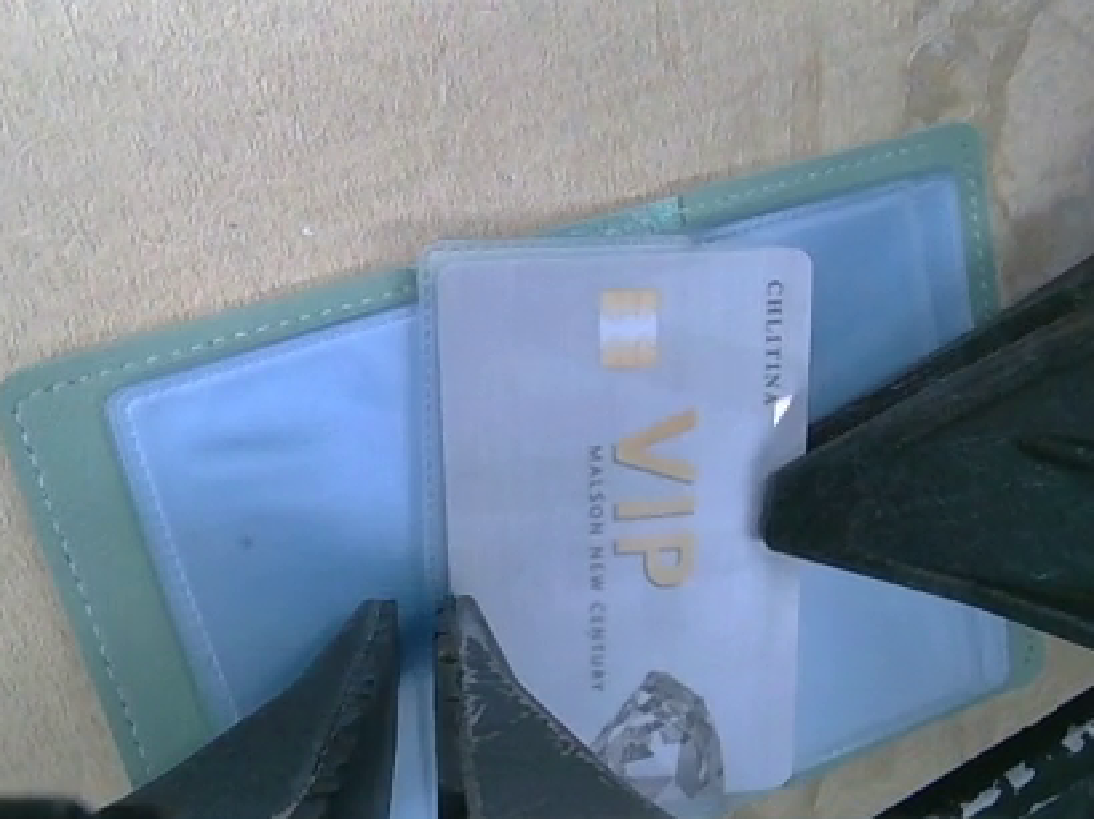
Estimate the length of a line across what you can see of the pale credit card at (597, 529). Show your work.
True size ≈ 4.8 cm
Edges: (446, 529), (756, 529)
Size in the image = 756 − 446 = 310 px
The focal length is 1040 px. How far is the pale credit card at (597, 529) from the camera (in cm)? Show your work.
Depth = focal length × true size / size in the image = 1040 × 4.8 / 310 = 16.1 cm
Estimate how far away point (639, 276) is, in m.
0.148
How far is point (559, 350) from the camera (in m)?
0.149
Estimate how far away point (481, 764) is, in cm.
8.5
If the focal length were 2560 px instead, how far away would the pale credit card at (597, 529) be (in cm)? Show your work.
Depth = focal length × true size / size in the image = 2560 × 4.8 / 310 = 39.6 cm
